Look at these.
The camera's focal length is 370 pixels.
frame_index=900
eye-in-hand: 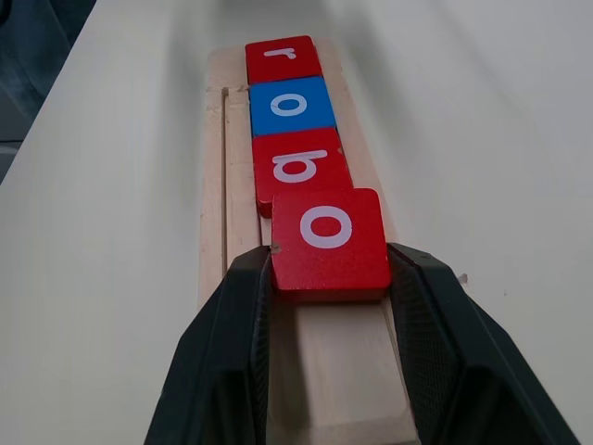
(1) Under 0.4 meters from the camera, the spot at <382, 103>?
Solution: Yep.
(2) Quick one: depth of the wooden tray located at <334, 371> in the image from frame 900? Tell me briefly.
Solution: Roughly 0.095 meters from the viewpoint.
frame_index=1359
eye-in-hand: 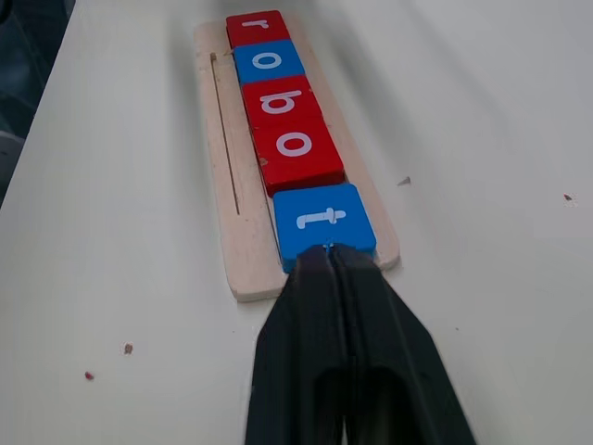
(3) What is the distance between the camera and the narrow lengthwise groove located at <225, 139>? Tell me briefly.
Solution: 0.165 meters or so.
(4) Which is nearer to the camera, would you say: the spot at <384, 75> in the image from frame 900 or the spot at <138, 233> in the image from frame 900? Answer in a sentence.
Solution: The spot at <138, 233> in the image from frame 900 is nearer.
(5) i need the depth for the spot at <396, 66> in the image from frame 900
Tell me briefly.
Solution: Somewhere near 0.179 meters.
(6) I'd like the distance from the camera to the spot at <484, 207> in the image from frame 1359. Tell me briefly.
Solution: Approximately 0.151 meters.
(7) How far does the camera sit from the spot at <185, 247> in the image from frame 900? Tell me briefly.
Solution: Estimated at 0.128 meters.
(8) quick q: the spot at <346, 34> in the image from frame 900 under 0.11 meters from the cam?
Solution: Nope.
